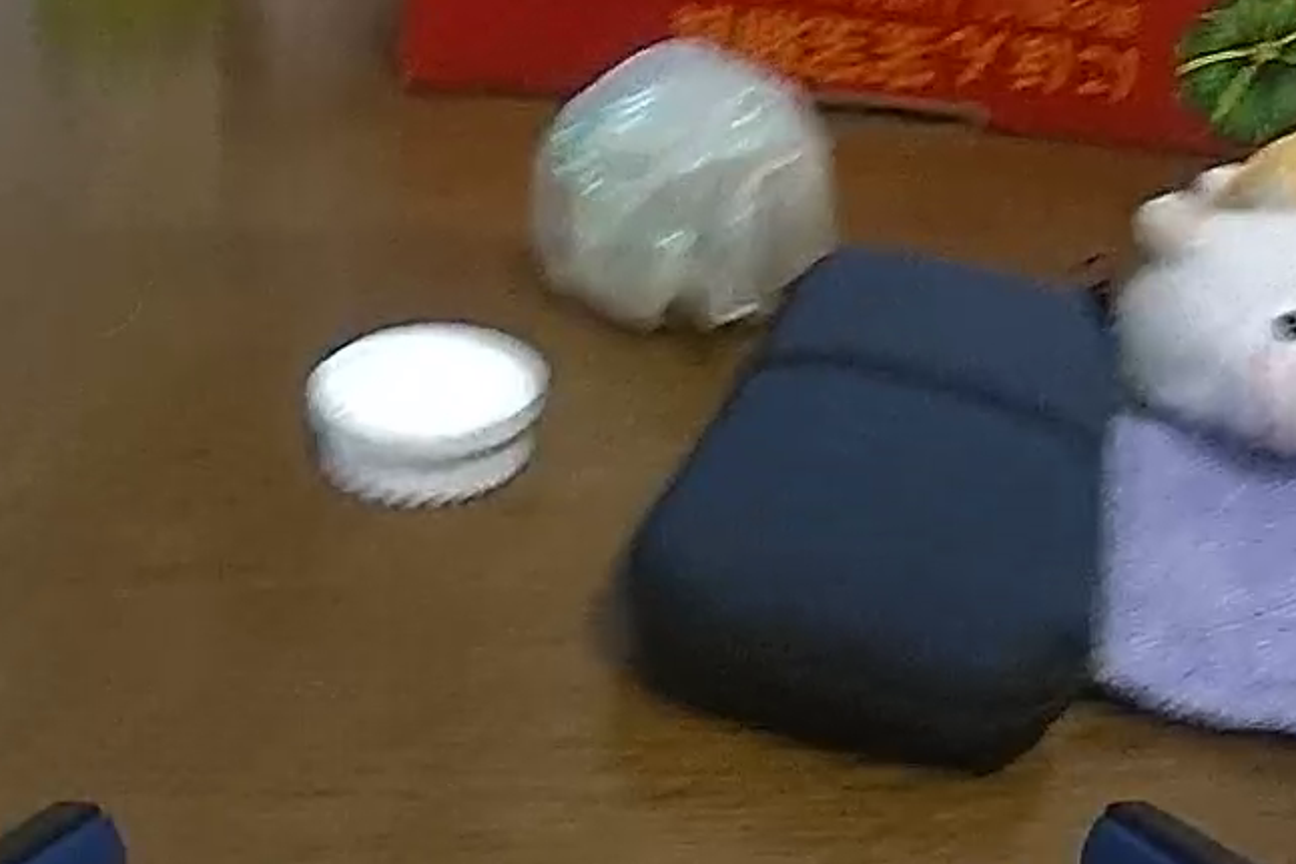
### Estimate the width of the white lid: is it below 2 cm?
No

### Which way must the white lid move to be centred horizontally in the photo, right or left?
right

